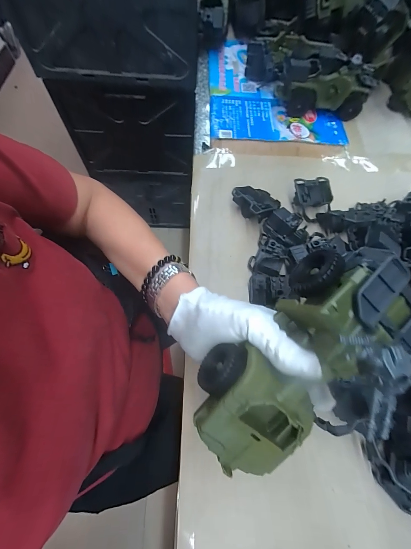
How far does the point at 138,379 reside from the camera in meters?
0.338

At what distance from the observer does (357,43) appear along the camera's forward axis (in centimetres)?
47.4

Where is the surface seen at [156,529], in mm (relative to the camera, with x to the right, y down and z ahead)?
(-167, 871, 828)

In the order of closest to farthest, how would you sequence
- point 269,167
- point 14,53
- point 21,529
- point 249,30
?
point 21,529, point 269,167, point 249,30, point 14,53

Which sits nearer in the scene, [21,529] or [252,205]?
[21,529]

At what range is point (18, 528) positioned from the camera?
15.9cm

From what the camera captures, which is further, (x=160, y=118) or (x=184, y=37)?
(x=160, y=118)

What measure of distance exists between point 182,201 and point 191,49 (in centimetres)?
52.8

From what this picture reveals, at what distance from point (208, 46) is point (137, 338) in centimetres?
74.1

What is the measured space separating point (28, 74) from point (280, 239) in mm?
2093

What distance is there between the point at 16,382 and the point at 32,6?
30.72 inches

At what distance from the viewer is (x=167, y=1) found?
0.514 m

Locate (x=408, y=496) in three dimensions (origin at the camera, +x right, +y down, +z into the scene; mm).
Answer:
(218, 237, 259)

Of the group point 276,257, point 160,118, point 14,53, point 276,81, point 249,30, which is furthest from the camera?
point 14,53

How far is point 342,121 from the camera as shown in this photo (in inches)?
21.10

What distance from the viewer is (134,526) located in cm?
83.1

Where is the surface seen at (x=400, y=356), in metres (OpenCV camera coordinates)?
(0.108, 0.045, 0.133)

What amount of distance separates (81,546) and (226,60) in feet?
4.936

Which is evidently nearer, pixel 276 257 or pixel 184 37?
pixel 276 257

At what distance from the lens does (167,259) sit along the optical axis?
0.859 ft

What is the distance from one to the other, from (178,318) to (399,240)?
34.0 centimetres

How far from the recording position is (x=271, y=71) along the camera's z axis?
544mm

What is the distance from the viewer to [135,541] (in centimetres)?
80.6
